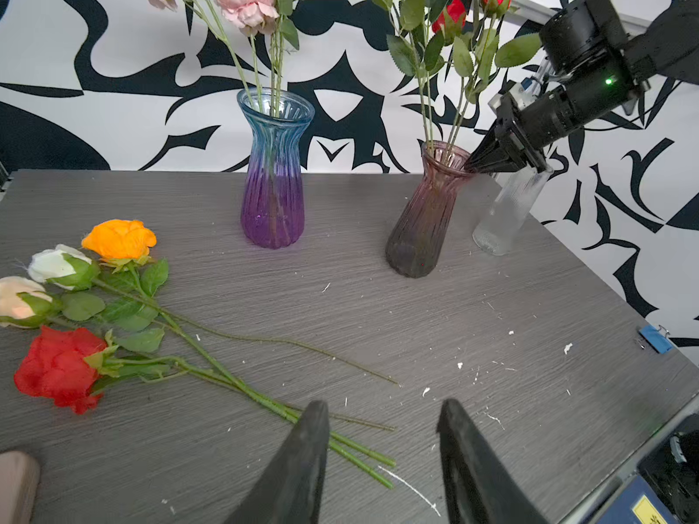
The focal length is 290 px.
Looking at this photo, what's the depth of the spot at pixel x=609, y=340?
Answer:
535 millimetres
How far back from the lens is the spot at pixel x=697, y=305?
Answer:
563 millimetres
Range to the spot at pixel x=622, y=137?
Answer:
652 millimetres
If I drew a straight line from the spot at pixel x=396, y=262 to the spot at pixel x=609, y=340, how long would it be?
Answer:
450 millimetres
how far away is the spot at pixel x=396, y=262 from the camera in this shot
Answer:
548 millimetres
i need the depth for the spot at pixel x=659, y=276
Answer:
617 millimetres
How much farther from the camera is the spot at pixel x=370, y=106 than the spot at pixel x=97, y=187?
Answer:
154 millimetres
